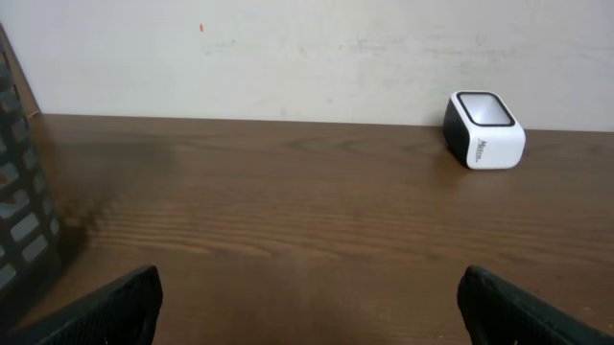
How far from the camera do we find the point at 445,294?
0.286m

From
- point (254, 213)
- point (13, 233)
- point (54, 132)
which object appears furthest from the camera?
point (54, 132)

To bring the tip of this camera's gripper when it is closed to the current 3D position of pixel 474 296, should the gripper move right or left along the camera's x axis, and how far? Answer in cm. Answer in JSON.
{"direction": "right", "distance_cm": 4.7}

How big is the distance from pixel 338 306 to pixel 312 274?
0.041m

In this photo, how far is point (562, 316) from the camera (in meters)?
0.063

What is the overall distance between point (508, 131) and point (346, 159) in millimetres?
234

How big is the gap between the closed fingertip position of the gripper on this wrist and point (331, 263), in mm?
228

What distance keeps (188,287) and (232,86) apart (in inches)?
14.89

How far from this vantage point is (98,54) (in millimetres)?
532

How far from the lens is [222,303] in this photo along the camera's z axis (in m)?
0.272

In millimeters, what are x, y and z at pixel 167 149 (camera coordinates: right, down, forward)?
(-228, -39, 500)

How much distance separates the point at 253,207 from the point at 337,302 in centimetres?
16.0

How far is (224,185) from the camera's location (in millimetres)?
420

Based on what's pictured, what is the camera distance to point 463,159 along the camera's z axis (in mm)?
469

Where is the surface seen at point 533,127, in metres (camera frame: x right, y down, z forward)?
(0.440, -0.089, 0.603)

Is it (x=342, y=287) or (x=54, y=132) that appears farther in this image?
(x=54, y=132)

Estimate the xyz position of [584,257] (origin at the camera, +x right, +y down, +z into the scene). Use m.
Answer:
(0.295, 0.090, 0.330)

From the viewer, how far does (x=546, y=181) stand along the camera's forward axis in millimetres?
455

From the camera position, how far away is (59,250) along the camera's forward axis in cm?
31.5

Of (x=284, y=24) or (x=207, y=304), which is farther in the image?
(x=284, y=24)

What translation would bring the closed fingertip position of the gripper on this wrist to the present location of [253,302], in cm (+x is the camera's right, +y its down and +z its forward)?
(-4.8, 8.0, 17.9)

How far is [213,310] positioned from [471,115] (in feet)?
1.418

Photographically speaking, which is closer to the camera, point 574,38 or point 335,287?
point 335,287

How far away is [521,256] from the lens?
1.078 feet

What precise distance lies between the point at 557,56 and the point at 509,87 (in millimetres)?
87

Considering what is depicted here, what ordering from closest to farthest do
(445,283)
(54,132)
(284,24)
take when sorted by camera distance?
(445,283), (284,24), (54,132)

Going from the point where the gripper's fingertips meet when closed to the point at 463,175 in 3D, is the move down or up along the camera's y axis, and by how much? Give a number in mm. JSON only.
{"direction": "up", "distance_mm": 30}
